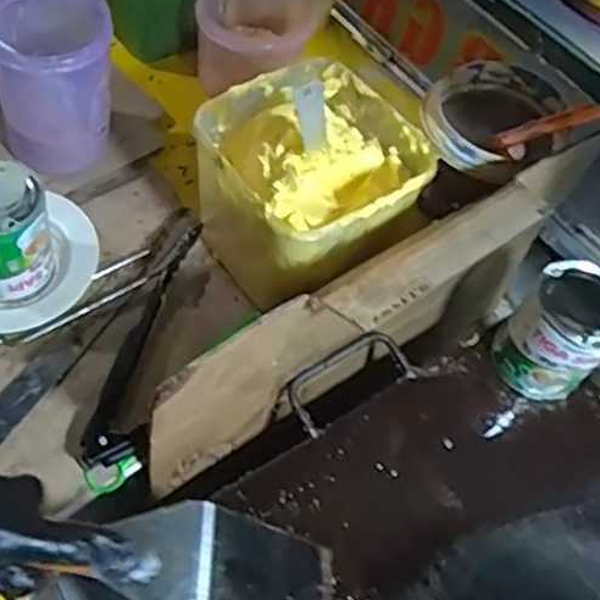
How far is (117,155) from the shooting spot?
766mm

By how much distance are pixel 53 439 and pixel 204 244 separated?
0.214 meters

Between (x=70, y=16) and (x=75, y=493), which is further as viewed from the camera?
(x=70, y=16)

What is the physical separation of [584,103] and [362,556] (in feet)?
1.359

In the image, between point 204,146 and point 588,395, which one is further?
point 588,395

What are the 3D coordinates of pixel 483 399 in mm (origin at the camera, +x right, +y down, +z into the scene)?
(151, 79, 680)

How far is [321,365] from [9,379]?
0.848 feet

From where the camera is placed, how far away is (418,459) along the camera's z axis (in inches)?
25.12

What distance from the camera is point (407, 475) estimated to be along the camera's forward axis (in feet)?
2.070

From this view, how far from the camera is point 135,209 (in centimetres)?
70.3

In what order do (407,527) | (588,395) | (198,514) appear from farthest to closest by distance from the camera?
(588,395) → (407,527) → (198,514)

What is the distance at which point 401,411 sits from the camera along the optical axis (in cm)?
65.1

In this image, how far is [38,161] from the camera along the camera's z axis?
69.7cm

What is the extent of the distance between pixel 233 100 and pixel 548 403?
0.364m

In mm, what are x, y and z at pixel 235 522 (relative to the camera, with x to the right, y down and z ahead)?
(-44, 142, 519)

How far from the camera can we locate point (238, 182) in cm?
57.7

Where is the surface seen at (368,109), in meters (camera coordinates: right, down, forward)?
(0.058, -0.164, 0.643)

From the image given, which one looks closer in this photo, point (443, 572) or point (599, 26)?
point (599, 26)

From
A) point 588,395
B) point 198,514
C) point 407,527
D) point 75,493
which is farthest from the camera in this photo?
point 588,395

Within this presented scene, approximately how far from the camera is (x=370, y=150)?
63.3 cm

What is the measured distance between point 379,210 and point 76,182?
332 millimetres

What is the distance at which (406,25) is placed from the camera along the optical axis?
80.9cm

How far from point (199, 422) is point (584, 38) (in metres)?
0.377
